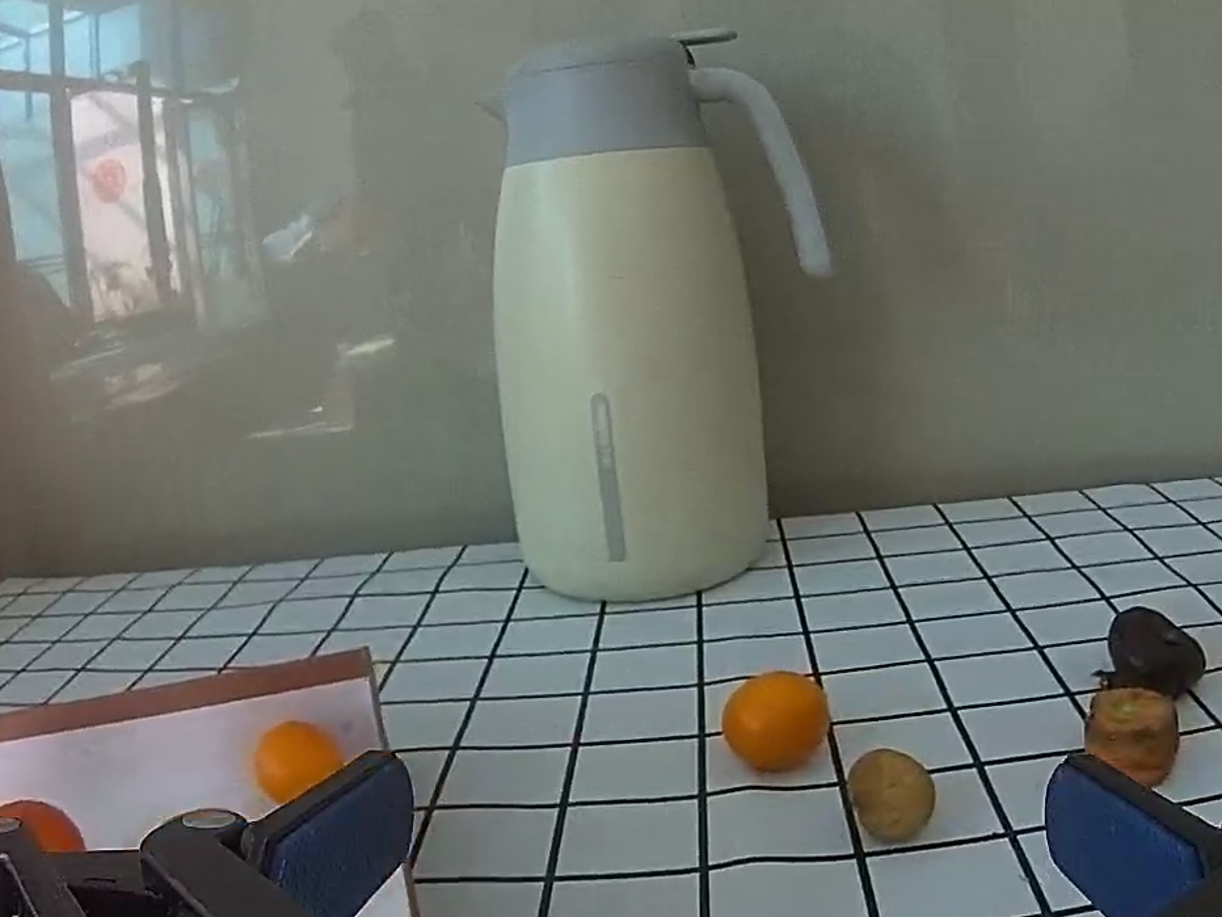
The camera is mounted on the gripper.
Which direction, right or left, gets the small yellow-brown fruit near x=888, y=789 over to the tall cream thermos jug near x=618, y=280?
Left
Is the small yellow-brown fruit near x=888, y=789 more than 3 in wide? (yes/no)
No
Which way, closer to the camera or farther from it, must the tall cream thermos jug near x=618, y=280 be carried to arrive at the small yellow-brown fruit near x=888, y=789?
Closer
